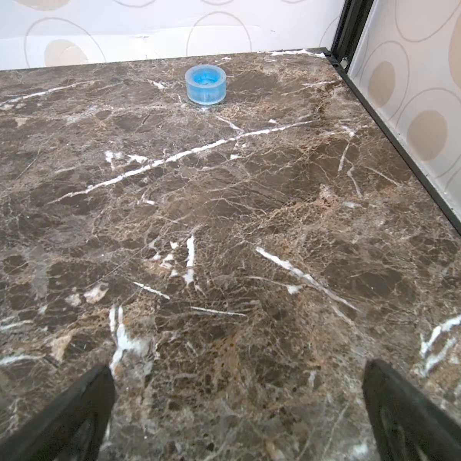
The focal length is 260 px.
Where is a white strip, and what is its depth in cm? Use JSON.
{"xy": [138, 284], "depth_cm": 19.2}
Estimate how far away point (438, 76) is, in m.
0.299
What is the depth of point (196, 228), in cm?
21.9
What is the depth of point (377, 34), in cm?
37.7
